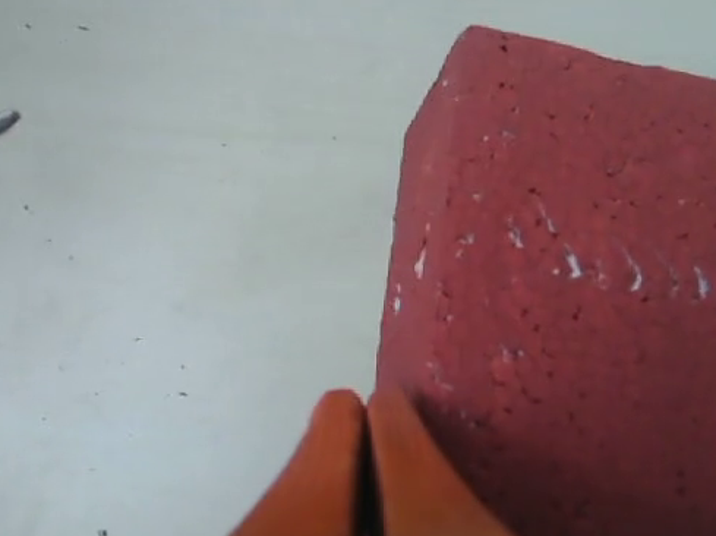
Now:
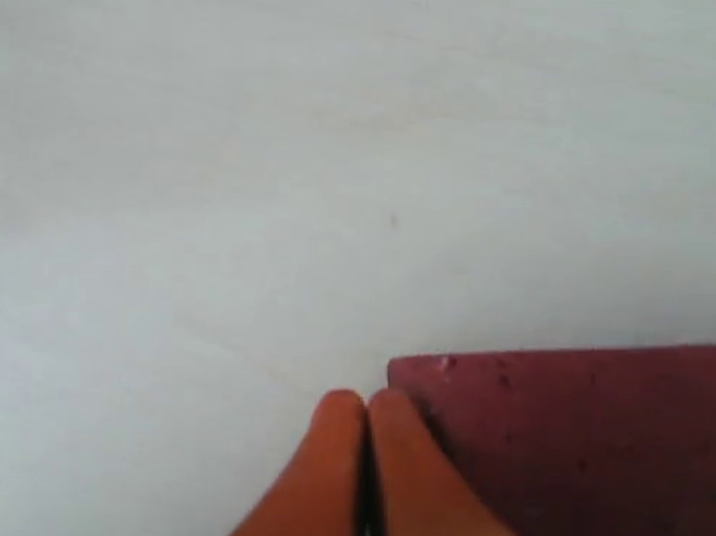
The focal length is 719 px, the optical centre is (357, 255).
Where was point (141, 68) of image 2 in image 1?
[278, 184]
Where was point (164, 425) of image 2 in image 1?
[312, 396]
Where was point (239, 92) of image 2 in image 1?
[337, 191]
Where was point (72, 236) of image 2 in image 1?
[248, 288]
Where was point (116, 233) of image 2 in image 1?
[272, 284]
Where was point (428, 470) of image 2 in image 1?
on the gripper
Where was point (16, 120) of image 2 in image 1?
[210, 223]
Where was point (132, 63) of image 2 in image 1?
[272, 182]
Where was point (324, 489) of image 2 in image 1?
on the gripper
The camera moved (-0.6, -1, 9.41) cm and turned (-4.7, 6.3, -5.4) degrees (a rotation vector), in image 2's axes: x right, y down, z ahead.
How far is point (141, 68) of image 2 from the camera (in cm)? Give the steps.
In image 1: (278, 184)
Lens distortion: small
Corrected for the turn = (278, 184) rotated by (4.7, -6.3, 5.4) degrees = (205, 111)
Parallax in x = 205 - 141 = 64 px
Pixels from centre = 205 - 357 = -152 px
Depth = (focal length × move right - pixels from centre × move ahead) / parallax = (719 × (-0.6) - (-152) × 9.41) / 64 = (-431.4 - (-1430.32)) / 64 = 998.92 / 64 = 15.6 cm
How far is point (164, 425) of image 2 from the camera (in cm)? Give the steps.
In image 1: (312, 396)
Lens distortion: small
Corrected for the turn = (312, 396) rotated by (4.7, -6.3, 5.4) degrees = (222, 329)
Parallax in y = 329 - 425 = -96 px
Pixels from centre = 329 - 255 = 74 px
Depth = (focal length × move down - pixels from centre × move ahead) / parallax = (719 × (-1) - 74 × 9.41) / (-96) = (-719 - 696.34) / (-96) = -1415.34 / (-96) = 14.7 cm
